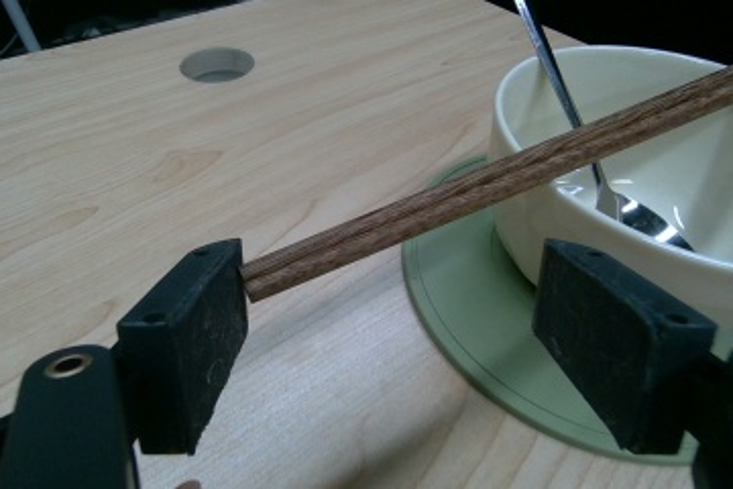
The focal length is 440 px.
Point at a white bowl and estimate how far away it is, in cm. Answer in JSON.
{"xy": [699, 174], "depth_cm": 18.6}
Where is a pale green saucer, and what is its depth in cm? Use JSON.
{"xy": [469, 290], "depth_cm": 17.8}
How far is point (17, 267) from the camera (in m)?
0.184
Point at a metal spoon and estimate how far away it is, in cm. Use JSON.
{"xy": [615, 204], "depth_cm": 17.1}
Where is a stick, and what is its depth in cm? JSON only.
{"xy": [371, 235], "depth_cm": 10.2}
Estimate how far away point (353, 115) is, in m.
0.267
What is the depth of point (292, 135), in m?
0.251
